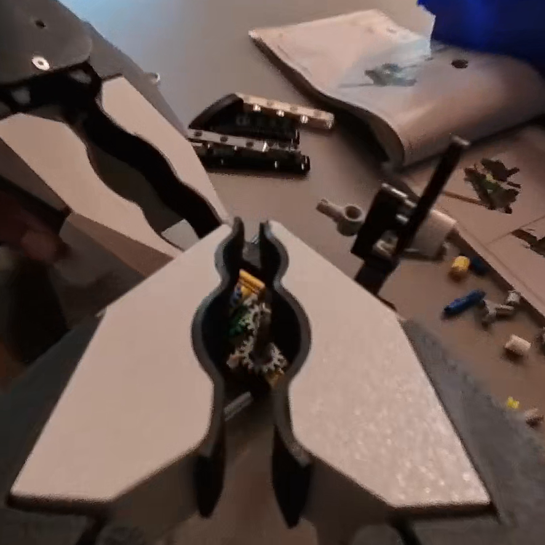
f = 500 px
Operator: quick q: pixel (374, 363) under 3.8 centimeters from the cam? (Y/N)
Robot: N
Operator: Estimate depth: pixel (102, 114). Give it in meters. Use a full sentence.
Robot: Pixel (102, 114) has a depth from the camera of 0.193 meters.
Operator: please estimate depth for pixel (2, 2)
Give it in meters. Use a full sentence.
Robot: From the viewpoint of this photo, pixel (2, 2) is 0.183 meters away.
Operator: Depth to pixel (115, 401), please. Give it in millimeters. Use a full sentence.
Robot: Pixel (115, 401) has a depth from the camera of 77 millimeters.
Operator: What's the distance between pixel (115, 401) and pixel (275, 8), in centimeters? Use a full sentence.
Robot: Going straight from pixel (115, 401) to pixel (275, 8) covers 42.2 centimeters.
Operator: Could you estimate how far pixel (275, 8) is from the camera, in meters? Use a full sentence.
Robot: The distance between the lens and pixel (275, 8) is 0.419 meters.
